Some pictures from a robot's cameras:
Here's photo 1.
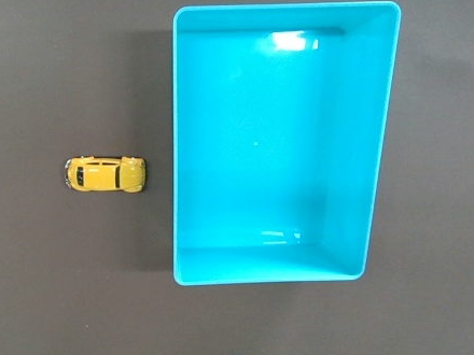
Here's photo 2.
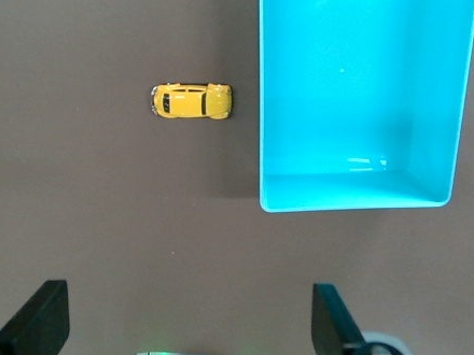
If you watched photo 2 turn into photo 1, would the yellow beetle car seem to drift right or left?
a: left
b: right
a
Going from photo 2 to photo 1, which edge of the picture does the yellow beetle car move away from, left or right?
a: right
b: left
a
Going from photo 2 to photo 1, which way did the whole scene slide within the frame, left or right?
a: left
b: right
a
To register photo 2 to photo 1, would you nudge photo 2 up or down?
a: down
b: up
a
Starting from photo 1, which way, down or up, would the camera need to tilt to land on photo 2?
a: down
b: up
a
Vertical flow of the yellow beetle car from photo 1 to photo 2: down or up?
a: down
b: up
b
